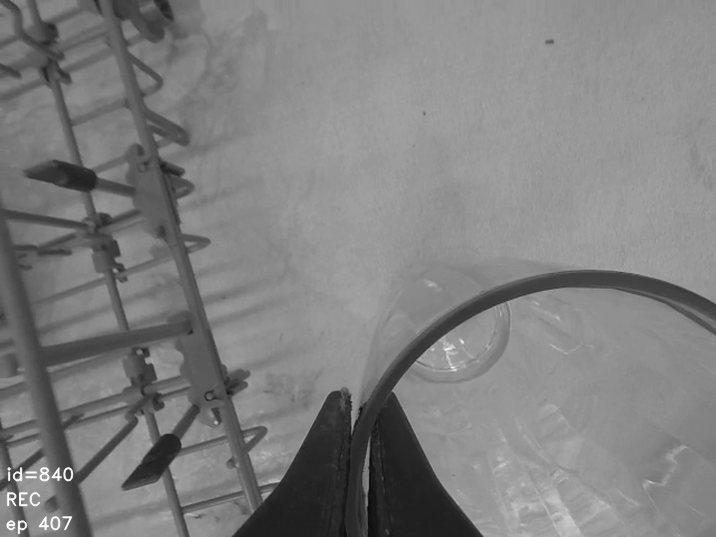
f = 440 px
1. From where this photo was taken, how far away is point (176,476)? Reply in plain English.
That's 26.0 centimetres.
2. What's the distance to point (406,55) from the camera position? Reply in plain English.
It's about 25.3 centimetres away.
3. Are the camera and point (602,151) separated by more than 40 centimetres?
No.
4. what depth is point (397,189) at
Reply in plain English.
Point (397,189) sits about 25.1 centimetres away.
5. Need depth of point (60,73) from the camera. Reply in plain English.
Around 23.7 centimetres.
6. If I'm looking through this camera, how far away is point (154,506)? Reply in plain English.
Around 26.1 centimetres.
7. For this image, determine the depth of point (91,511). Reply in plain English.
About 26.6 centimetres from the camera.
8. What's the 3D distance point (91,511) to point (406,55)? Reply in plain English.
33.2 centimetres or so.
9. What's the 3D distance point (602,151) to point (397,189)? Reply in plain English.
About 11.2 centimetres, straight-line.
